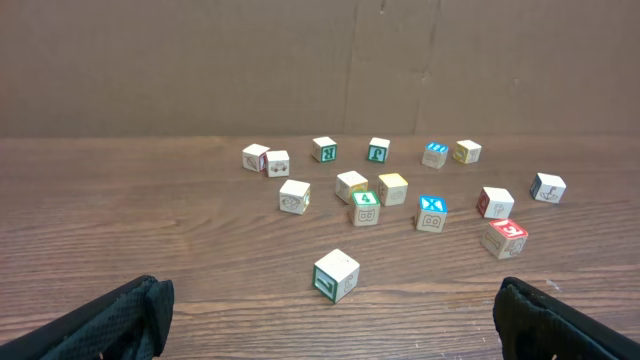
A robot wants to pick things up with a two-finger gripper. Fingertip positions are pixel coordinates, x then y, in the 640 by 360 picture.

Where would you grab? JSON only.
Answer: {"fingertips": [[275, 198], [315, 207]]}

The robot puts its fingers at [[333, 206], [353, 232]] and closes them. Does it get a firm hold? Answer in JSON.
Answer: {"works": false, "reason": "slips"}

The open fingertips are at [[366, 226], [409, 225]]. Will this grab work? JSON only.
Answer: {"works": false, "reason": "slips"}

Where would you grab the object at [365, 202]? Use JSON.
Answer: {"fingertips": [[342, 214], [383, 213]]}

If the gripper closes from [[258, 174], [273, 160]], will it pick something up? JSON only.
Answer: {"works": true}

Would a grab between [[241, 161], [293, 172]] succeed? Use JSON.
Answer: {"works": true}

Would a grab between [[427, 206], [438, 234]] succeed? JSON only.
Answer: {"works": true}

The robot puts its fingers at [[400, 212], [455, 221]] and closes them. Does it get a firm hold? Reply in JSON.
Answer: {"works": true}

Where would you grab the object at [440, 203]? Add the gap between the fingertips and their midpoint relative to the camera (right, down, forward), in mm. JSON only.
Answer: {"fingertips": [[405, 216], [450, 222]], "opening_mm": 54, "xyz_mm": [131, 47, 398]}

